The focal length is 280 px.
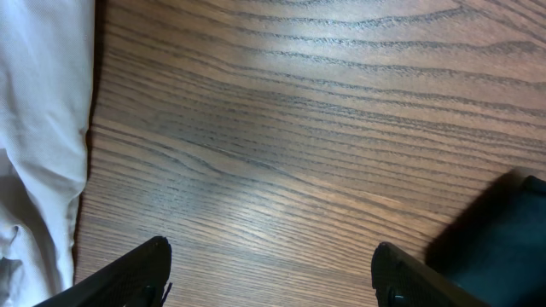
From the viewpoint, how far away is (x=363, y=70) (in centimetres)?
15.5

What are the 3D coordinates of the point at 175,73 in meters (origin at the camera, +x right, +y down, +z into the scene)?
(-0.053, -0.043, 0.148)

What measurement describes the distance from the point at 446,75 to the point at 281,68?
97mm

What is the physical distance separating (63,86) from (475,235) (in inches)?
10.54

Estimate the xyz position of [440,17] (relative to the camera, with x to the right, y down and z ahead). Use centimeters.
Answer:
(8.9, -7.3, 14.7)

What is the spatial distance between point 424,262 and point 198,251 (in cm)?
17.9

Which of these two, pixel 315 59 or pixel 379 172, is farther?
pixel 379 172

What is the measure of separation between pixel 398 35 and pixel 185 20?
0.112 metres

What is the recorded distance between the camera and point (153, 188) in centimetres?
17.6

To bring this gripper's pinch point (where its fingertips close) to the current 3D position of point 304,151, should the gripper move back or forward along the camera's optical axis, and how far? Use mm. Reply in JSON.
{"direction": "forward", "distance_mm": 78}

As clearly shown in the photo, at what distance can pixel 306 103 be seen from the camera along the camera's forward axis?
16.1cm

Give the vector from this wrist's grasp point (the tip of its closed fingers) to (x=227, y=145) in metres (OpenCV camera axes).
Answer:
(-0.027, -0.039, 0.072)

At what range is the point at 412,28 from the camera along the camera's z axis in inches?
5.81

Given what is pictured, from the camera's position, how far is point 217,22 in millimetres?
139

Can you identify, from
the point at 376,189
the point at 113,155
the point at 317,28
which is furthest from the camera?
the point at 376,189

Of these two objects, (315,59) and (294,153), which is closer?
(315,59)

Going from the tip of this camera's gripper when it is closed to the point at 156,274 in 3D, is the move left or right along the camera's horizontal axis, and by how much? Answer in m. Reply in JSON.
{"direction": "left", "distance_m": 0.036}

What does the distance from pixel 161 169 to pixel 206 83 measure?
0.199ft

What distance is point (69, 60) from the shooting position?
0.128 m

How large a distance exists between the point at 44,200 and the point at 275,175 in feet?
0.435

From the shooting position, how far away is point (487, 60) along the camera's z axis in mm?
158

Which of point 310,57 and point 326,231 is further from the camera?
point 326,231

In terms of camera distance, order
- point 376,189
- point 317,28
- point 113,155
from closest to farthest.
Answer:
point 317,28 < point 113,155 < point 376,189

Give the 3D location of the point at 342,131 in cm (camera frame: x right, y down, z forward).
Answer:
(4.2, -1.4, 17.0)

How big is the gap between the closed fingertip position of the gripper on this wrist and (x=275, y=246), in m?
0.114

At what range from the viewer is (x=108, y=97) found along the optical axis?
0.150 m

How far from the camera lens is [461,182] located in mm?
193
